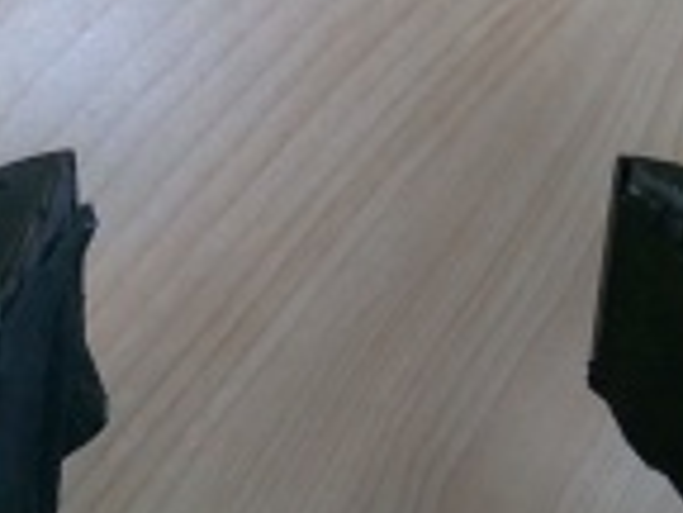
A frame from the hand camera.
1. Quick one: depth of pixel 599,472 (millimeters)?
It's 214mm away.
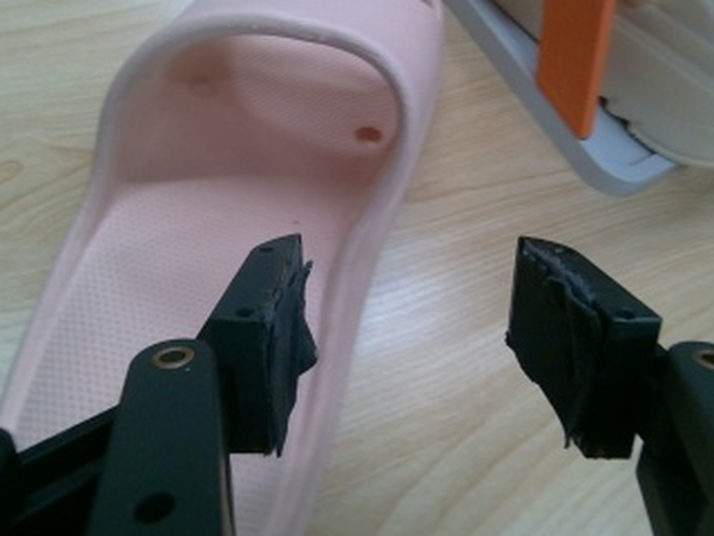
2. Quick one: depth of the pink slipper seen at 224,213 (millimeters)?
It's 181mm away.
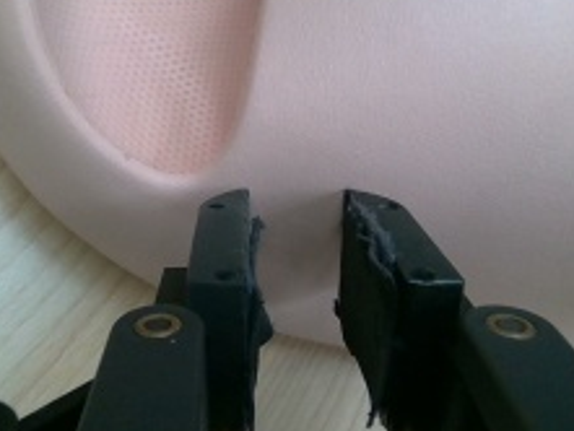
3. Quick one: depth of pixel 245,294 (millimeters)?
It's 75mm away.
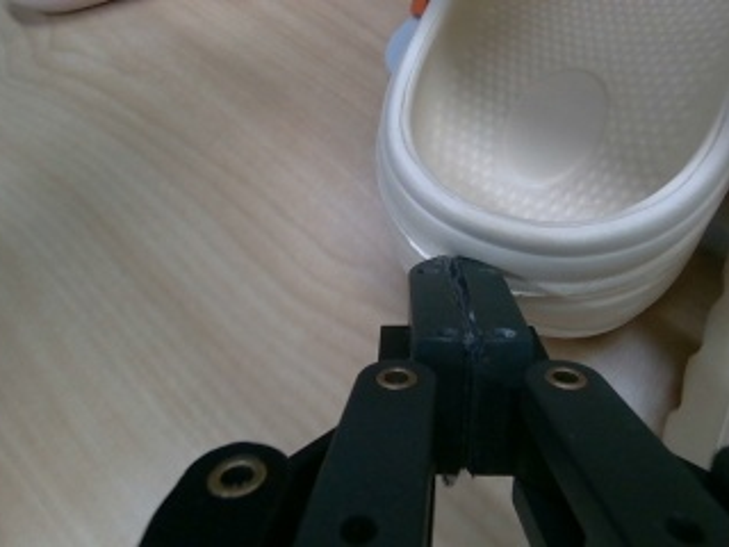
4. Quick one: depth of pixel 639,358 (millimeters)?
It's 133mm away.
